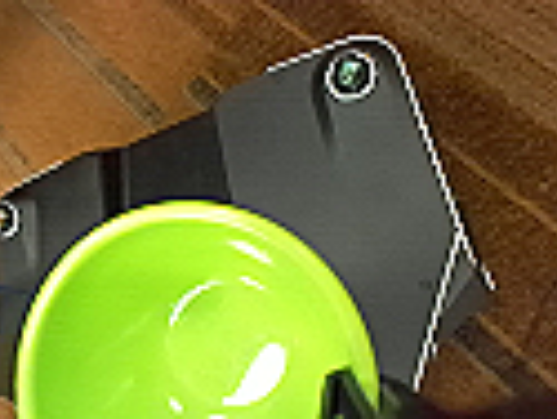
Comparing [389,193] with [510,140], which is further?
[510,140]

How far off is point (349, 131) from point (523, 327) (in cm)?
43.8

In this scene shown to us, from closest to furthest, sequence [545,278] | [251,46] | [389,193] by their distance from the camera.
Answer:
[389,193]
[545,278]
[251,46]

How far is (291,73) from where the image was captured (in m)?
0.458

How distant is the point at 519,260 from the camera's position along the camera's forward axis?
594 millimetres

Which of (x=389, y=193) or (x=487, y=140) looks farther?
(x=487, y=140)

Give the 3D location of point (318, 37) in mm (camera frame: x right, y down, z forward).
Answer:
(74, -314, 732)

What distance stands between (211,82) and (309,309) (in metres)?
0.735

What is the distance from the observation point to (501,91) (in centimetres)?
61.7

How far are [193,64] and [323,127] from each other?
0.503 metres

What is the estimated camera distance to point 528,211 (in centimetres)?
59.4

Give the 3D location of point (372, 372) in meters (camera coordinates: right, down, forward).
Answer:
(0.034, 0.059, 0.144)

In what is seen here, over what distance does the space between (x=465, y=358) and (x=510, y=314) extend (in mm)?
99

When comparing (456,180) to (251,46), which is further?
(251,46)

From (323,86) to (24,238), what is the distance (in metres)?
0.486

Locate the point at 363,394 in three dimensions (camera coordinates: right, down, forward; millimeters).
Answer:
(27, 59, 127)

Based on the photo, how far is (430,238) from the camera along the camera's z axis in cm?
37.0

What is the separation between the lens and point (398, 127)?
1.309ft

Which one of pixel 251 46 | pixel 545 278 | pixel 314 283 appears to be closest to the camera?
pixel 314 283

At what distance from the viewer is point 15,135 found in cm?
101.0

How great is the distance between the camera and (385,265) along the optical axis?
382 millimetres

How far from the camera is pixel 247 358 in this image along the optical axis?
157 mm

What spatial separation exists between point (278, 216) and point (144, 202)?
213 millimetres
